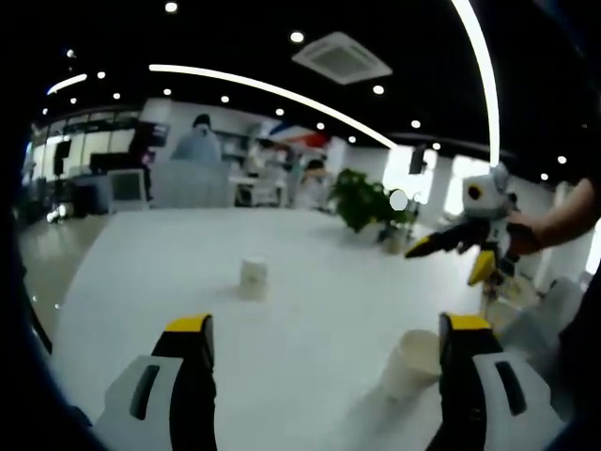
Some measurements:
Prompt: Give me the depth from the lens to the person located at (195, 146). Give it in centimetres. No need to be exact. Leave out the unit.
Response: 174

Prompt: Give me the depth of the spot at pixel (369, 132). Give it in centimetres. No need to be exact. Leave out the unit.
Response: 483

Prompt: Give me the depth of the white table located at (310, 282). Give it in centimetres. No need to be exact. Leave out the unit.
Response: 49

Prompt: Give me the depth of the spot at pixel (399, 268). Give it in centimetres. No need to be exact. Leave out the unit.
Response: 68

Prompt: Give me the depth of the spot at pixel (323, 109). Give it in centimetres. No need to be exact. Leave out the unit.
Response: 372

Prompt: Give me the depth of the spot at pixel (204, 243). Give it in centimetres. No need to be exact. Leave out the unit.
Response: 55

